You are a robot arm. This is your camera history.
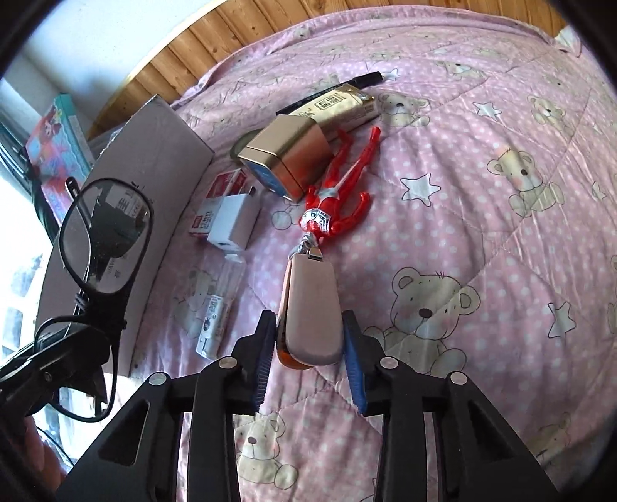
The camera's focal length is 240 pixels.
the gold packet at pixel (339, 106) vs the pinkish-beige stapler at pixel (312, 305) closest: the pinkish-beige stapler
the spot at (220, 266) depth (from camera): 18.6 cm
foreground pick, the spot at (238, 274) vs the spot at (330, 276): the spot at (330, 276)
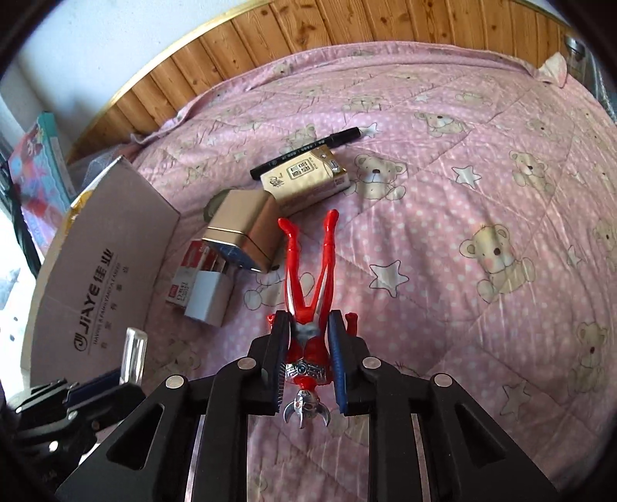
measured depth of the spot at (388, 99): 27.5 cm
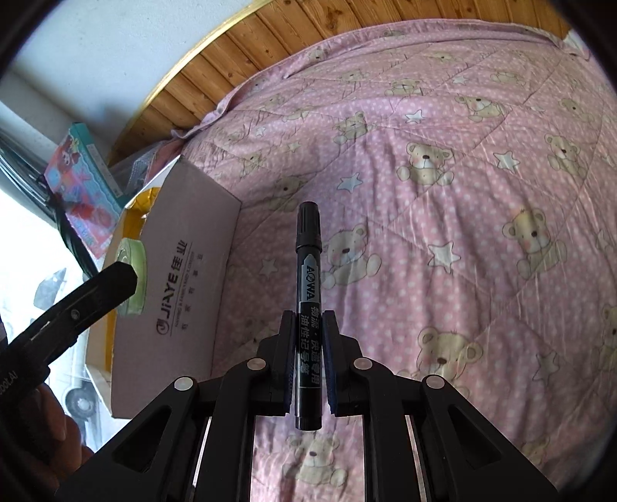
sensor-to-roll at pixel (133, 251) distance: 10.4 cm
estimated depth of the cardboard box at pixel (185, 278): 23.8 cm
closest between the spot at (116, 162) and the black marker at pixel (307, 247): the black marker at pixel (307, 247)
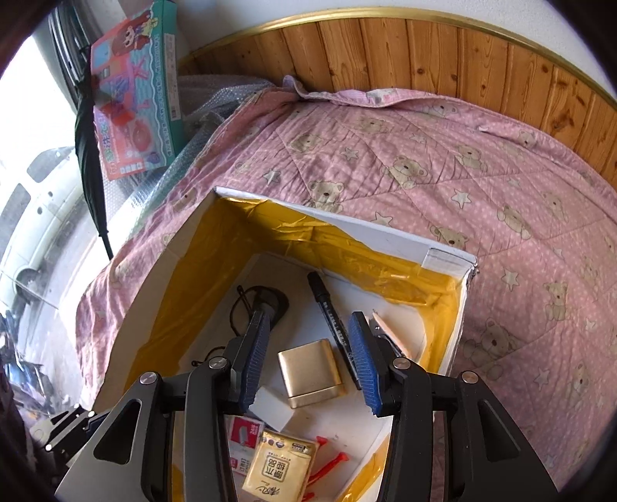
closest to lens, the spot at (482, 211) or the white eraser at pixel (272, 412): the white eraser at pixel (272, 412)
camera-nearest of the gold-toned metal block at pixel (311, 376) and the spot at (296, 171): the gold-toned metal block at pixel (311, 376)
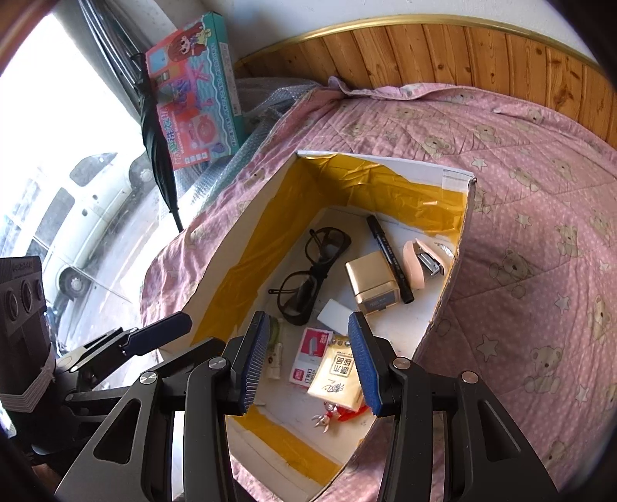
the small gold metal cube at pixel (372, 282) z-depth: 23.8 cm
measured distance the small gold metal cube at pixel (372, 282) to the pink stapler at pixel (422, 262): 7.1 cm
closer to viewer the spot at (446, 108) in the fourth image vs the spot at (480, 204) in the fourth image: the spot at (480, 204) in the fourth image
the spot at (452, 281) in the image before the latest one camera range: 14.1 cm
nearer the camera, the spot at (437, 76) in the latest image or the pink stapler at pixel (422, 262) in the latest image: the pink stapler at pixel (422, 262) in the latest image
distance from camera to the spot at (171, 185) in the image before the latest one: 44.3 cm
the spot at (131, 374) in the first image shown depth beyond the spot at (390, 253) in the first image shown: 5.4 cm
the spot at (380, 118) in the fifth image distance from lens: 43.6 cm
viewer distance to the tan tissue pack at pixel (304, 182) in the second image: 19.7 cm
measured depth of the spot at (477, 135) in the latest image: 31.5 cm
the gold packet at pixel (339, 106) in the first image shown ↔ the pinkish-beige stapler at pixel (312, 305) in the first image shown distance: 16.9 cm
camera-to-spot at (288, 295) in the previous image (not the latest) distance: 26.0 cm
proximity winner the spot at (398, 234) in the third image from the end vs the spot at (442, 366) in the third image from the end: the spot at (442, 366) in the third image from the end
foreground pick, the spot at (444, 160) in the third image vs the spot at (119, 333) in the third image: the spot at (119, 333) in the third image
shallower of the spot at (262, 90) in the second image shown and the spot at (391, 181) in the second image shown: the spot at (391, 181) in the second image shown
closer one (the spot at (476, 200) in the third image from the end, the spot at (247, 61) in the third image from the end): the spot at (476, 200) in the third image from the end
